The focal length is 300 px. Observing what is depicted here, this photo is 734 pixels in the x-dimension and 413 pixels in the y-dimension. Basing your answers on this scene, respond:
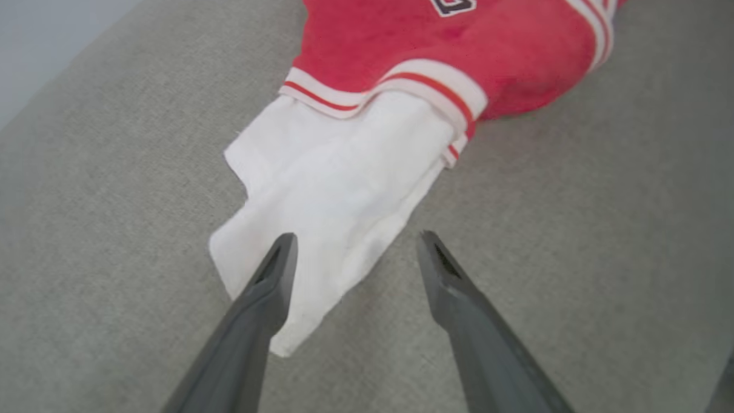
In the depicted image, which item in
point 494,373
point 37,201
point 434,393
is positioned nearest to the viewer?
point 494,373

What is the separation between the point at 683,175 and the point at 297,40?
9.53 inches

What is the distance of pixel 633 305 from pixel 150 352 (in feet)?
0.80

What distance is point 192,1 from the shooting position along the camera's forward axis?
0.22 meters

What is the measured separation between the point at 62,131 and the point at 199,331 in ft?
0.60

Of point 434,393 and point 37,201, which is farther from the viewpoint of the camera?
point 37,201

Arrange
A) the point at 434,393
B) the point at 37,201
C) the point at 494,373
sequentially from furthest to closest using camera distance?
the point at 37,201 → the point at 434,393 → the point at 494,373

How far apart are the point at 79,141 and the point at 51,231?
63mm

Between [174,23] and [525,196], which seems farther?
[174,23]

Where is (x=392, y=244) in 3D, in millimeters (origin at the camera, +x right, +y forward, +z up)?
(13, 152, -19)

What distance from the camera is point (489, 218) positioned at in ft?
0.50

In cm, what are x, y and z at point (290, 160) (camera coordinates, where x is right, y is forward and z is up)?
(-3.9, 15.3, 2.4)

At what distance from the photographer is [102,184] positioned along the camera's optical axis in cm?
17.9

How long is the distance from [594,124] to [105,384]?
294mm

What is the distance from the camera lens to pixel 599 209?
15.6cm

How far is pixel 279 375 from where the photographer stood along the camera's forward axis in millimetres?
141

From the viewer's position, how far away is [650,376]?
0.14 meters

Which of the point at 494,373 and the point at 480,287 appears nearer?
the point at 494,373

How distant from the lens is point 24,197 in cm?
18.7

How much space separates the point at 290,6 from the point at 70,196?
0.19 metres

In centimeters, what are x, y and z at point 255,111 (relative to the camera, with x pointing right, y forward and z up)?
(-6.8, 17.9, 5.7)

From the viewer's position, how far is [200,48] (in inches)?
7.93

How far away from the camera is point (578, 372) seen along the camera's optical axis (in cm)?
14.2
